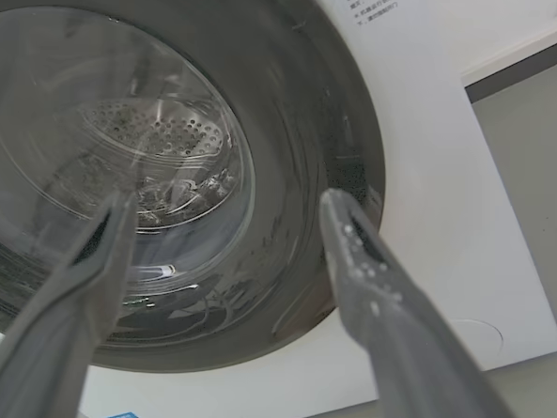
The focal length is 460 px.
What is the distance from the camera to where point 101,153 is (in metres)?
0.46

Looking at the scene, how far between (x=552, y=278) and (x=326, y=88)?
0.51 meters

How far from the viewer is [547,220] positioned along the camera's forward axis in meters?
0.73

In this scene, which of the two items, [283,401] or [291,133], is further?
[283,401]

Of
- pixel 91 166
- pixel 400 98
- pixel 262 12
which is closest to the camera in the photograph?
pixel 262 12

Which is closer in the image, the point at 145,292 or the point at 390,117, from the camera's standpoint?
the point at 390,117

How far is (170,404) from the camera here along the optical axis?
660mm

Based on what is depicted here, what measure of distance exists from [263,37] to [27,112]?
0.853 feet

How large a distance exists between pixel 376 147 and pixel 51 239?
1.187 ft

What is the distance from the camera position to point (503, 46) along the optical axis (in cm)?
88.0

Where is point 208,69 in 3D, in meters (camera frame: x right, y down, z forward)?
(-0.051, -0.100, 0.325)

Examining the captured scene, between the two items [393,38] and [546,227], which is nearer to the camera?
[393,38]

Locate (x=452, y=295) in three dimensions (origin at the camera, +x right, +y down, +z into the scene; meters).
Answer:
(0.177, 0.088, 0.509)

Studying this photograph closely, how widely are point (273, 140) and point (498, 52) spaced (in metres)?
0.71

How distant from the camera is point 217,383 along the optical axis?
621mm

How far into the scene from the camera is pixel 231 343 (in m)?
0.49

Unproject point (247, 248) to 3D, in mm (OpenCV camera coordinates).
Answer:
(-31, 37, 442)

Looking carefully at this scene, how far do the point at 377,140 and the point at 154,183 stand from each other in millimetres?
249

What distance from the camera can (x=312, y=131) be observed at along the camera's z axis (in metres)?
0.33

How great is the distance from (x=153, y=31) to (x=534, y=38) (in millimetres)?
803

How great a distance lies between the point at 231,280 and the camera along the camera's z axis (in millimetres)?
462

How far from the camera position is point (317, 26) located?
10.89 inches

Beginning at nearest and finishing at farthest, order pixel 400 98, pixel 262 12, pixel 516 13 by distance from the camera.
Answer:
pixel 262 12
pixel 400 98
pixel 516 13
